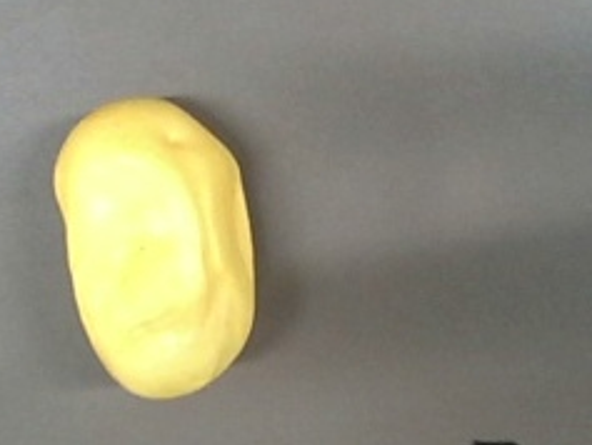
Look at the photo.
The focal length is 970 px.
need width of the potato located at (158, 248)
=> about 56 millimetres
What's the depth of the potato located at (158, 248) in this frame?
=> about 282 millimetres
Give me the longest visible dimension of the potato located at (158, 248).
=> about 90 millimetres
